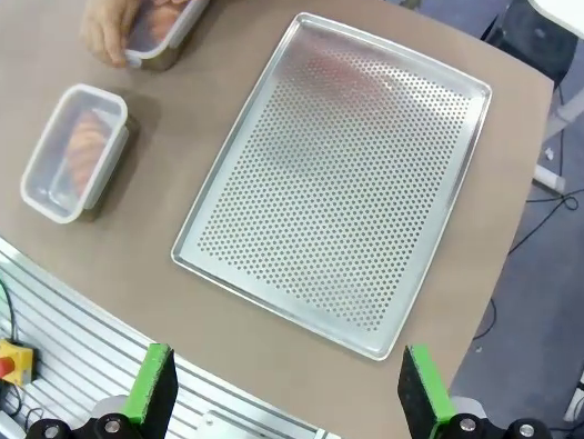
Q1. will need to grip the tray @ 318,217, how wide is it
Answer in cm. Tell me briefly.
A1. Looks like 30.9 centimeters.

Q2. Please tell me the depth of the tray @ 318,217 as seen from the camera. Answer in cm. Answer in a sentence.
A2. I'd estimate 51.0 centimeters.

